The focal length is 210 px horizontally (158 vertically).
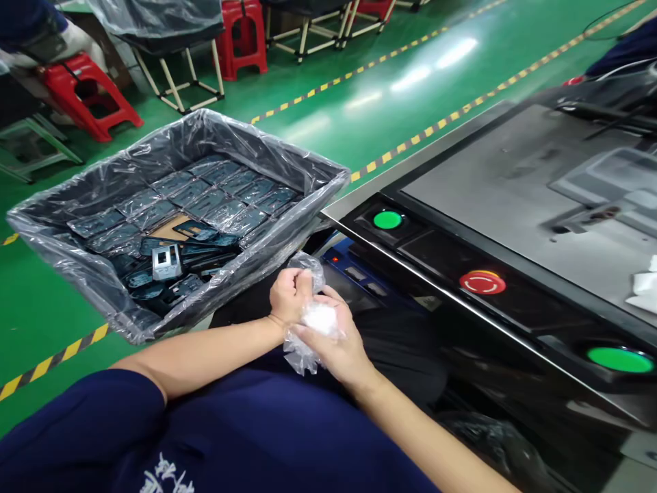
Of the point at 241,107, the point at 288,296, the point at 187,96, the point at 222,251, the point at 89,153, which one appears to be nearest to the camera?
the point at 288,296

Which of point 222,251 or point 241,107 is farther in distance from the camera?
point 241,107

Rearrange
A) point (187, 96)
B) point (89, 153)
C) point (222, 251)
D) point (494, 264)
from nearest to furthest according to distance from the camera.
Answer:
point (494, 264)
point (222, 251)
point (89, 153)
point (187, 96)

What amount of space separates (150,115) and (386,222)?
79.77 inches

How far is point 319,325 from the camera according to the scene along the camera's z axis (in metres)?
0.284

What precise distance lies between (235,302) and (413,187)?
414 millimetres

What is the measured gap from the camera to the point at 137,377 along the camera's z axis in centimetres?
17.0

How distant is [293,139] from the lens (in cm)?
224.6

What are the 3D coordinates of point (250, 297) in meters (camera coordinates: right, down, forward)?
(-0.162, 0.147, 0.438)

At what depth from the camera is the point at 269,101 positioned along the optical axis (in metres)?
1.709

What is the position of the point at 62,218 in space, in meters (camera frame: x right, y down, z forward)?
(-0.660, -0.095, 0.349)

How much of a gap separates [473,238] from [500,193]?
105mm

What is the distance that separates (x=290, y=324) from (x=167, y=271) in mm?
325

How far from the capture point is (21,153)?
818 millimetres

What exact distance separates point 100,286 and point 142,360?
24.9 cm

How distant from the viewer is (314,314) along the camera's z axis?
29.7 cm

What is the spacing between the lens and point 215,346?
0.233 meters

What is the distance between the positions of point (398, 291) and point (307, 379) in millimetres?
643

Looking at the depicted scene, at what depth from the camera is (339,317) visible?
0.302 m

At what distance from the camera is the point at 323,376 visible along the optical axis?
0.921 ft

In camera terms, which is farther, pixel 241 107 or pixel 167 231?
pixel 241 107

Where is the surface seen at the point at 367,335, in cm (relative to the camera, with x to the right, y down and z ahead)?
(6.3, 21.1, 44.2)

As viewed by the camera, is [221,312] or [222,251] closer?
[221,312]
